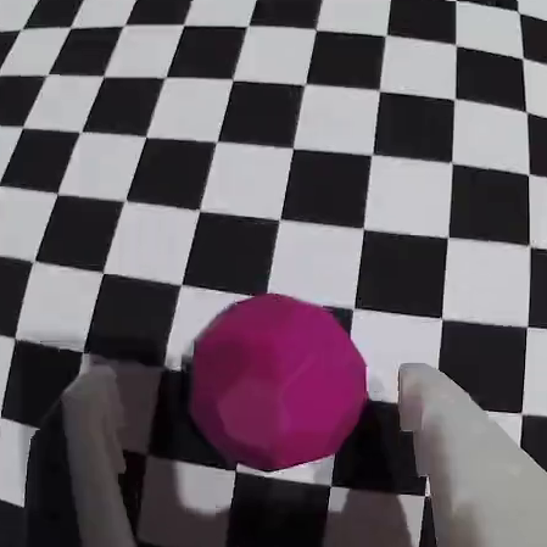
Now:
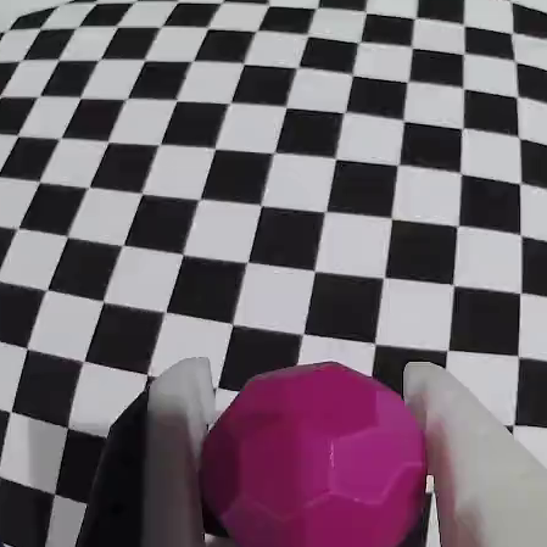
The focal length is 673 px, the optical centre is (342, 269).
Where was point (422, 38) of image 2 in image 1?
out of view
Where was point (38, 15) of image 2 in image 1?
out of view
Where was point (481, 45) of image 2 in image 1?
out of view
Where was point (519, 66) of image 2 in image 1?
out of view
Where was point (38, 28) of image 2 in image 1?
out of view
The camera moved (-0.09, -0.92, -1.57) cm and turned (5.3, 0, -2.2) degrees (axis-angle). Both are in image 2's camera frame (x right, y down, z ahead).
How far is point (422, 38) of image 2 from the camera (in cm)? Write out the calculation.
In image 1: out of view, so can't triangulate
Depth ~ 24.3 cm
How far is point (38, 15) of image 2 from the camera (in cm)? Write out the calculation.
In image 1: out of view, so can't triangulate
Depth ~ 25.7 cm
